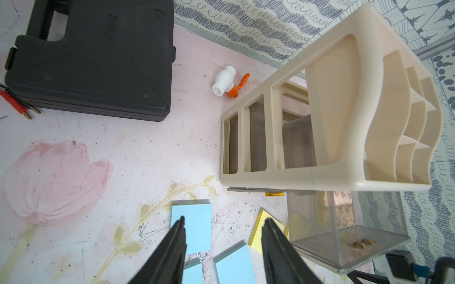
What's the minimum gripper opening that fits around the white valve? 4.7 centimeters
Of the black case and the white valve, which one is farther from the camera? the white valve
